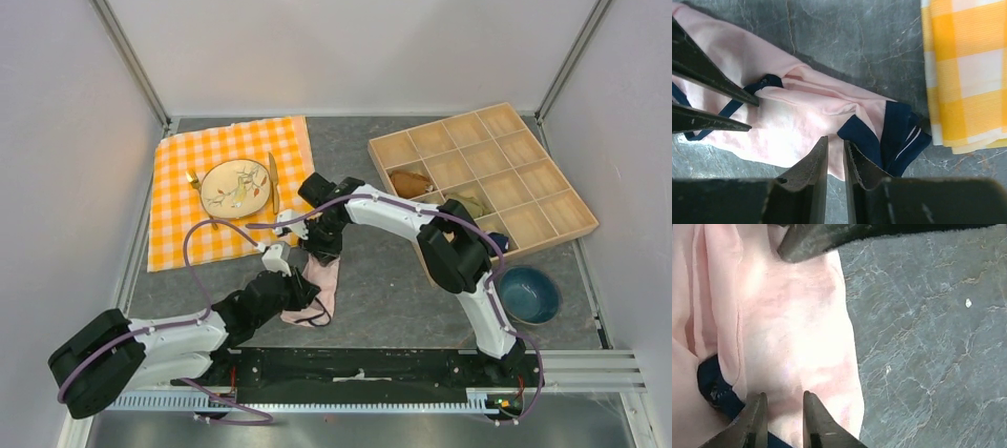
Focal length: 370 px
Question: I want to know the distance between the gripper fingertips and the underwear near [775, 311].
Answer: 3.8 cm.

